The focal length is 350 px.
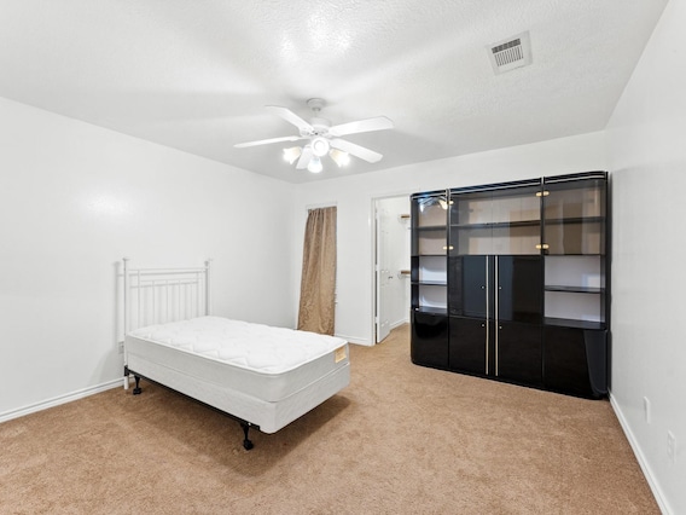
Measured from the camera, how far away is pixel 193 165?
403 centimetres

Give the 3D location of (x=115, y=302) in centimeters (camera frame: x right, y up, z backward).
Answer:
(-224, -44, -331)

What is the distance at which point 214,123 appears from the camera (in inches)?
123

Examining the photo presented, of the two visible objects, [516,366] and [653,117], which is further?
[516,366]

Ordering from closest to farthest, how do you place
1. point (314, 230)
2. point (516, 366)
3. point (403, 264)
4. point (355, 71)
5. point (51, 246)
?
point (355, 71) < point (51, 246) < point (516, 366) < point (314, 230) < point (403, 264)

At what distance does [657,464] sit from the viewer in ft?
6.46

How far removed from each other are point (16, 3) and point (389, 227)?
188 inches

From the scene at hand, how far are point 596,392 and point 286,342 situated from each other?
278cm

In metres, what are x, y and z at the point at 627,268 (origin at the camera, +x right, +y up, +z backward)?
(2.05, -0.08, -2.60)

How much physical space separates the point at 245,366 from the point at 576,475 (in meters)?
2.16

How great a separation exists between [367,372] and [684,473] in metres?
2.54

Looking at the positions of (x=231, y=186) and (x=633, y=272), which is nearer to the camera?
(x=633, y=272)

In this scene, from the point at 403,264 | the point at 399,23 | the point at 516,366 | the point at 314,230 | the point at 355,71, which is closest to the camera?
the point at 399,23

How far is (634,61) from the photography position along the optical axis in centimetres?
228

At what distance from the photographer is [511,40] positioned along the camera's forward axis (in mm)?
2056

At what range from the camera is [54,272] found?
2883 millimetres

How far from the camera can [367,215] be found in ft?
16.1

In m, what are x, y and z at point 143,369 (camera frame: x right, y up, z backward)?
(-1.79, -1.00, -3.02)

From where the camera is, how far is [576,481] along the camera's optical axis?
6.88 ft

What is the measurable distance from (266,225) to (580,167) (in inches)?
151

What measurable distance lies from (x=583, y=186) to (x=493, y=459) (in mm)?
2589

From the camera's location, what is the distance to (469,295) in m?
3.91
